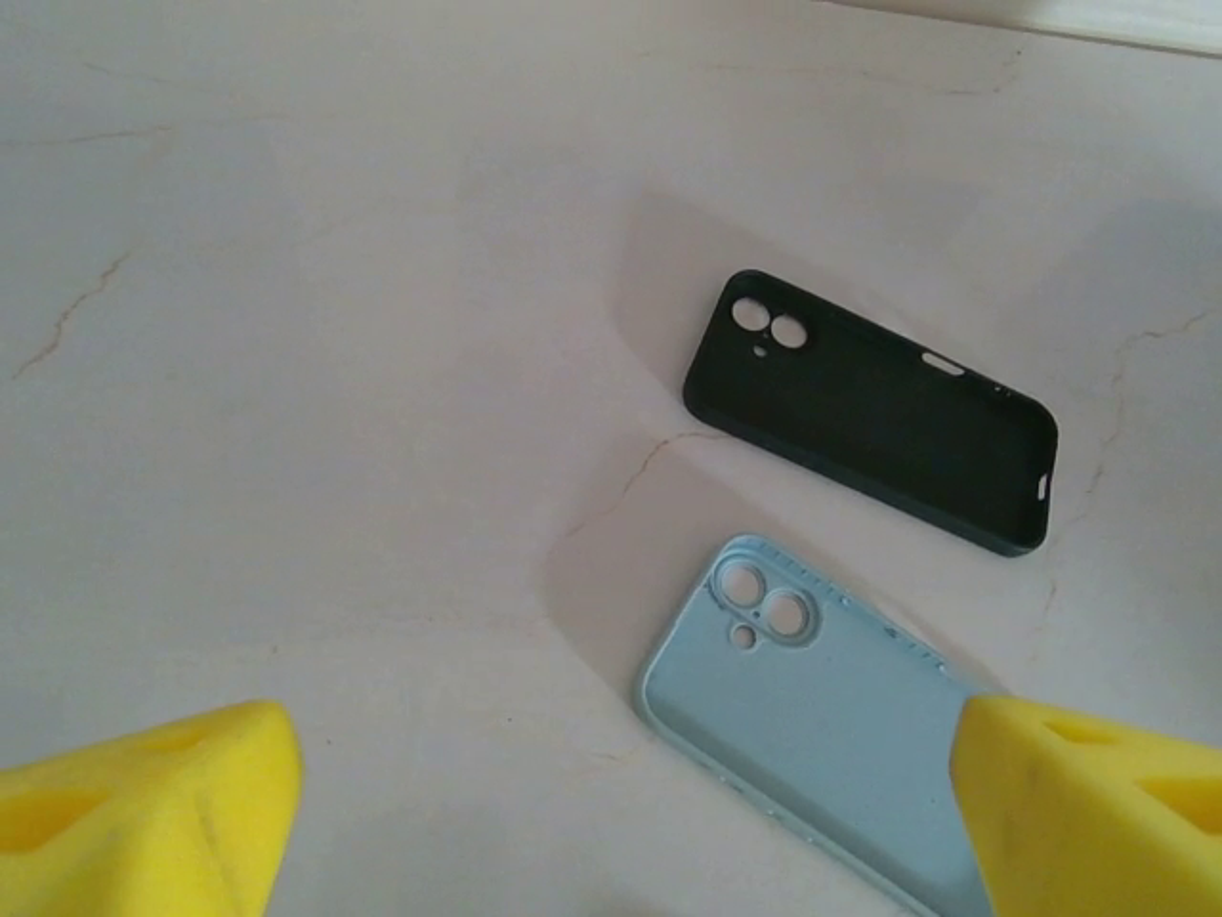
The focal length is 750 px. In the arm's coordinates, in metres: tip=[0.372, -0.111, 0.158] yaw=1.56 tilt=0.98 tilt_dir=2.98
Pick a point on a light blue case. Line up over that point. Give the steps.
Light blue case: pixel (821, 709)
Going straight down, the gripper lands at: (520, 817)
Error right in the image ≈ 0.095 m
Error up in the image ≈ 0.033 m
Image right, in the arm's axes = (cos(yaw), sin(yaw)) = (cos(1.56), sin(1.56)) = (0.011, 1.000)
Image up, in the arm's axes = (-sin(yaw), cos(yaw)) = (-1.000, 0.011)
Move = error right * image right + error up * image up = 0.095 * (0.011, 1.000) + 0.033 * (-1.000, 0.011) = (-0.032, 0.095) m
Goal = tip + move = (0.372, -0.111) + (-0.032, 0.095) = (0.340, -0.016) m
Length of the move = sqrt((-0.032)^2 + 0.095^2) = 0.100 m
Lined up already (within 0.02 m)? 0.100 >= 0.02, so no
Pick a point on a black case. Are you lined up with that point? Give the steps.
Black case: pixel (869, 409)
Going straight down, the gripper lands at: (520, 817)
Error right in the image ≈ 0.130 m
Error up in the image ≈ 0.148 m
Image right, in the arm's axes = (cos(yaw), sin(yaw)) = (cos(1.56), sin(1.56)) = (0.011, 1.000)
Image up, in the arm's axes = (-sin(yaw), cos(yaw)) = (-1.000, 0.011)
Move = error right * image right + error up * image up = 0.130 * (0.011, 1.000) + 0.148 * (-1.000, 0.011) = (-0.147, 0.132) m
Goal = tip + move = (0.372, -0.111) + (-0.147, 0.132) = (0.225, 0.021) m
Length of the move = sqrt((-0.147)^2 + 0.132^2) = 0.198 m
Lined up (within 0.02 m)? 0.198 >= 0.02, so no
